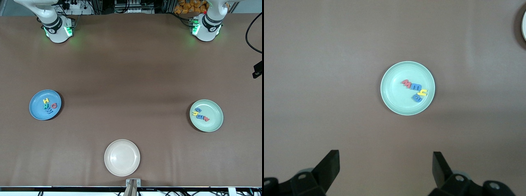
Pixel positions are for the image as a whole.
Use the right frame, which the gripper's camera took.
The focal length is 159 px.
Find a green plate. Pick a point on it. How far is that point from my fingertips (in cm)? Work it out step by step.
Where the fingertips would meet: pixel (386, 159), depth ≈ 16.4 cm
Green plate: pixel (395, 93), depth ≈ 60.5 cm
Forward = object depth - fingertip depth = 60.5 - 16.4 = 44.1 cm
Right of the fingertips ≈ 0.6 cm
Down from the fingertips ≈ -8.4 cm
Straight-line distance = √(forward² + right² + down²) = √(44.1² + 0.6² + (-8.4)²) = 44.9 cm
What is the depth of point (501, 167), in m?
0.653
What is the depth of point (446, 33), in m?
0.580
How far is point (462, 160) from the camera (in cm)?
64.9
